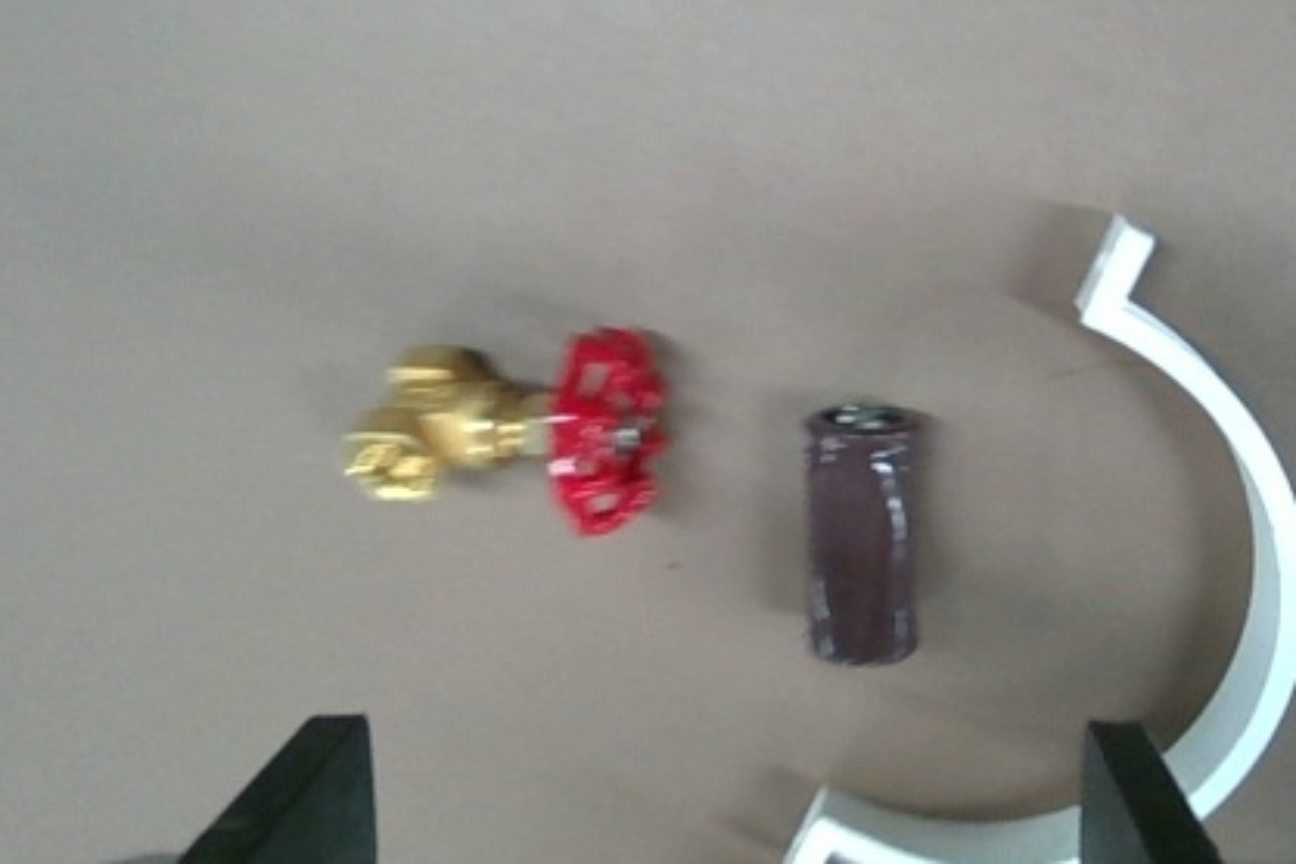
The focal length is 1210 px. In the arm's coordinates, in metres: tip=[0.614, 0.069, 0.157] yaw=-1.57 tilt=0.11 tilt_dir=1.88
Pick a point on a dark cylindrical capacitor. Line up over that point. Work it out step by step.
Dark cylindrical capacitor: at (859, 442)
Spot straight below the gripper: (820, 510)
Error right in the picture ~ 0.010 m
Error up in the picture ~ 0.017 m
Picture right, in the arm's axes = (cos(yaw), sin(yaw)) = (cos(-1.57), sin(-1.57)) = (0.001, -1.000)
Picture up, in the arm's axes = (-sin(yaw), cos(yaw)) = (1.000, 0.001)
Move = error right * picture right + error up * picture up = 0.010 * (0.001, -1.000) + 0.017 * (1.000, 0.001) = (0.017, -0.010) m
Target = tip + move = (0.614, 0.069) + (0.017, -0.010) = (0.631, 0.059) m
Distance to move = sqrt(0.017**2 + (-0.010)**2) = 0.01972 m
Already lined up (within 0.02 m)? 0.01972 < 0.02, so yes
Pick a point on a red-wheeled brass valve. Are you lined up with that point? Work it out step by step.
Red-wheeled brass valve: at (452, 411)
Spot straight below the gripper: (820, 510)
Error right in the picture ~ -0.092 m
Error up in the picture ~ 0.026 m
Picture right, in the arm's axes = (cos(yaw), sin(yaw)) = (cos(-1.57), sin(-1.57)) = (0.001, -1.000)
Picture up, in the arm's axes = (-sin(yaw), cos(yaw)) = (1.000, 0.001)
Move = error right * picture right + error up * picture up = -0.092 * (0.001, -1.000) + 0.026 * (1.000, 0.001) = (0.026, 0.092) m
Target = tip + move = (0.614, 0.069) + (0.026, 0.092) = (0.640, 0.161) m
Distance to move = sqrt(0.026**2 + 0.092**2) = 0.096 m
Lined up (within 0.02 m)? 0.096 >= 0.02, so no
